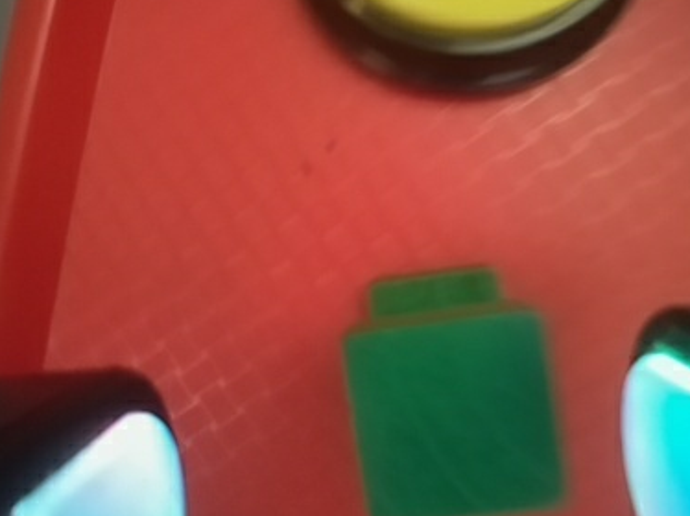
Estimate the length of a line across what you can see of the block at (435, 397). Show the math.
True size ≈ 2.8 cm
Endpoints: (352, 408), (551, 383)
Size in pixels = √((551 - 352)² + (408 - 383)²) = 201 px
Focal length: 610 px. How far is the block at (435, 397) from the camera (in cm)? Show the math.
Distance from the camera = focal length · true size / size in pixels = 610 · 2.8 / 201 = 8.5 cm
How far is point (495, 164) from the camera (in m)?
0.143
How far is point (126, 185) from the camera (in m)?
0.145
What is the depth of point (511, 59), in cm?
13.1
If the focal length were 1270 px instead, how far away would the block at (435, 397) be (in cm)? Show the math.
Distance from the camera = focal length · true size / size in pixels = 1270 · 2.8 / 201 = 17.7 cm
